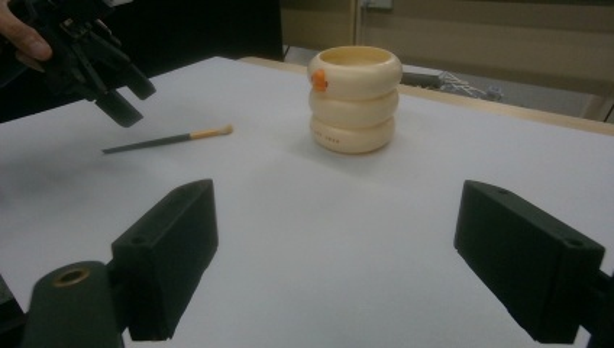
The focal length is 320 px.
If the brush located at <167, 139> slides right in the image, does the sideways gap between it and the cup located at <355, 97> get smaller? -> yes
Printed on a clear overhead transparency and flipped over, which side of the brush located at <167, 139> would the cup located at <355, 97> show up on, left or right? -> left
